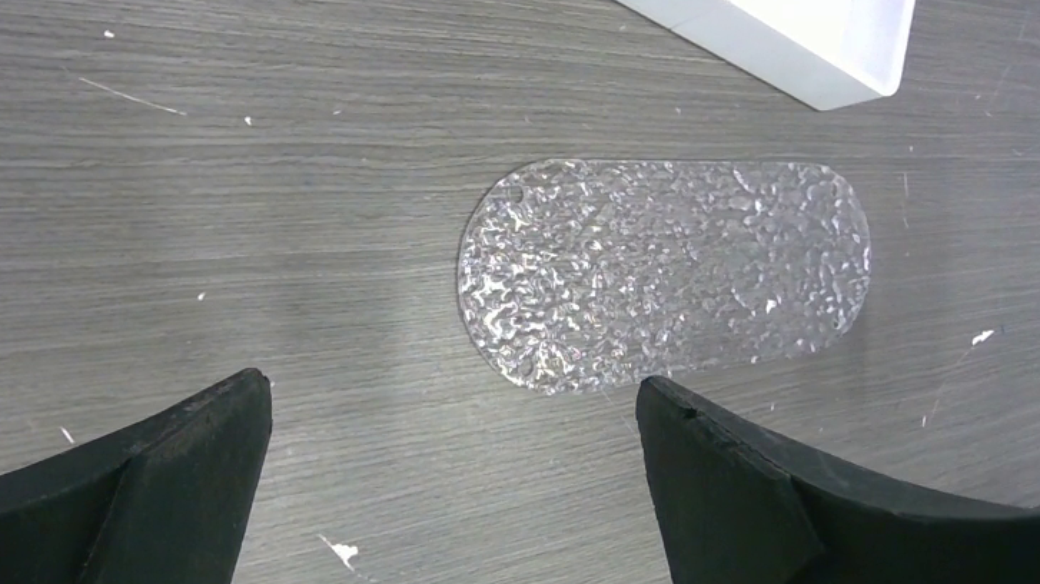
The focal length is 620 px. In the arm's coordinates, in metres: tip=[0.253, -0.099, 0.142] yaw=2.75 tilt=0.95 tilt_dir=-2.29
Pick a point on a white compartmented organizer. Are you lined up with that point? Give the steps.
White compartmented organizer: at (808, 15)
Where the gripper would land, going straight down: (332, 351)
Offset right in the picture ≈ 0.283 m
Offset up in the picture ≈ 0.197 m
Picture right, in the arm's axes = (cos(yaw), sin(yaw)) = (cos(2.75), sin(2.75)) = (-0.924, 0.382)
Picture up, in the arm's axes = (-sin(yaw), cos(yaw)) = (-0.382, -0.924)
Move = offset right × picture right + offset up × picture up = 0.283 × (-0.924, 0.382) + 0.197 × (-0.382, -0.924) = (-0.337, -0.074) m
Goal = tip + move = (0.253, -0.099) + (-0.337, -0.074) = (-0.084, -0.173) m
Distance to move = √((-0.337)² + (-0.074)²) = 0.345 m
Lined up (within 0.02 m)? 0.345 ≥ 0.02, so no
